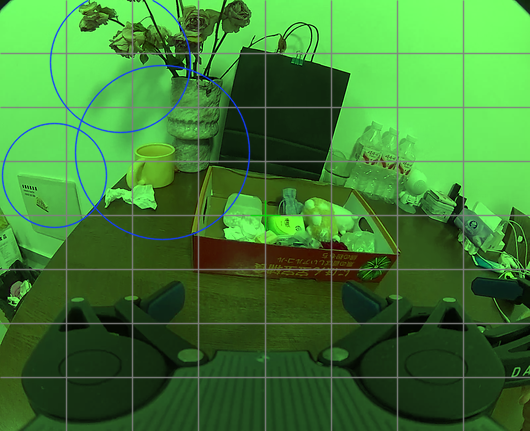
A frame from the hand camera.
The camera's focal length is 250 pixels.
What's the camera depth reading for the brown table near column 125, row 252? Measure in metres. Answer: 0.349 m.
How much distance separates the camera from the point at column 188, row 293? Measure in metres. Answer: 0.317 m.
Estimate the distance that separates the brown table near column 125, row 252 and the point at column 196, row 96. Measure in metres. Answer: 0.363 m.
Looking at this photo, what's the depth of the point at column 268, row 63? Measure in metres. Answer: 0.465 m.
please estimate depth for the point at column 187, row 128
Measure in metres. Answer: 0.528 m.
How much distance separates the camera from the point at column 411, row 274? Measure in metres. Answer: 0.441 m.
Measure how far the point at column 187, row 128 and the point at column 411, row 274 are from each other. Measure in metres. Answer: 0.589 m.
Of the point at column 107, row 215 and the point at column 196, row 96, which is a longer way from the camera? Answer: The point at column 196, row 96.
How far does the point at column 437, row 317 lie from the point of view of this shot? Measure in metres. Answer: 0.068 m.
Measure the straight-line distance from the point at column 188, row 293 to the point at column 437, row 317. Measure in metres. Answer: 0.306 m.
